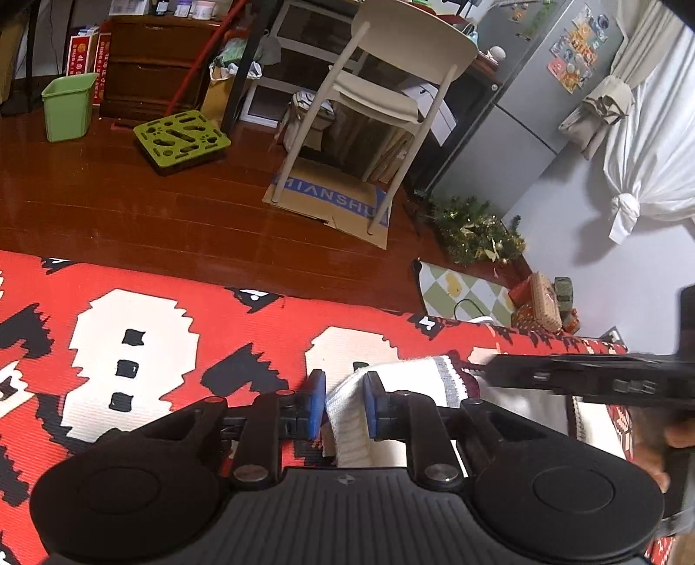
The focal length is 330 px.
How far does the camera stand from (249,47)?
2.693 ft

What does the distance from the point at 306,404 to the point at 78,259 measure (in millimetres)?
885

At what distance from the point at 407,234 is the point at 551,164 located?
0.96 metres

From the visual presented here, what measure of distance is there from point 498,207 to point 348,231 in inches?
36.53

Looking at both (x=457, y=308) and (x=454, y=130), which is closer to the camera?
(x=457, y=308)

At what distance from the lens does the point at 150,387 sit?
0.424 feet

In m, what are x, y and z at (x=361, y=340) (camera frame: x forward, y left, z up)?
(0.204, -0.008, -0.024)

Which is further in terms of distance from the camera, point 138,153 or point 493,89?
point 493,89

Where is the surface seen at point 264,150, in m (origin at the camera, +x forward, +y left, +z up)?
(1.220, 0.351, 0.640)

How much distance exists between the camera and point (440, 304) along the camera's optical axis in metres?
1.08

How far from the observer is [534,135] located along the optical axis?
116.4 cm

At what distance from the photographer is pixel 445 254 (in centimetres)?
130.8

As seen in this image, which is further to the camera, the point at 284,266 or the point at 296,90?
the point at 296,90

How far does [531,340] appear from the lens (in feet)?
0.99

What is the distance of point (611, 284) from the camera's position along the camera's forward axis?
1.06 metres

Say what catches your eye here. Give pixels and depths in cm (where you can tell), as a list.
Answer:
- tinsel garland [474, 235]: 136.9 cm
- green bin [67, 108]
- cream chair [382, 94]: 90.0 cm
- green tray [182, 139]: 94.0 cm
- wooden floor [174, 207]: 86.3 cm
- white knit sweater [417, 383]

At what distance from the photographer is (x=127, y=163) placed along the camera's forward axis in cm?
87.7

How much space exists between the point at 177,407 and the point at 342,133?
1.36 m
